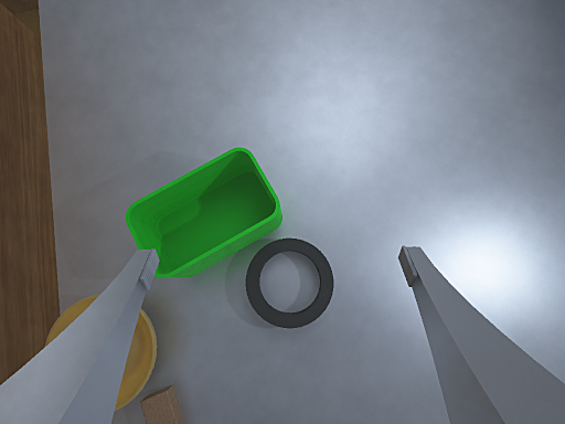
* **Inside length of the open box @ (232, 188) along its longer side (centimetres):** 14.7 cm
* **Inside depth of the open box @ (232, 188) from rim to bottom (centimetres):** 7.8 cm
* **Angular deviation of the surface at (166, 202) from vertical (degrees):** 0°
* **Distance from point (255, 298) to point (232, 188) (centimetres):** 14.6 cm
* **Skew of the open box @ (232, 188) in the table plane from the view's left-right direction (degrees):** 30°
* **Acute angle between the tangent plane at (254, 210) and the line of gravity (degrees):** 90°
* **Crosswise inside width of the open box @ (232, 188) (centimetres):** 8.3 cm
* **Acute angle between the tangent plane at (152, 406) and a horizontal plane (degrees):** 0°
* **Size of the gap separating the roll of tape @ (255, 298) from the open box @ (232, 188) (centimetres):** 1.4 cm
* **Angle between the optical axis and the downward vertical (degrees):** 11°
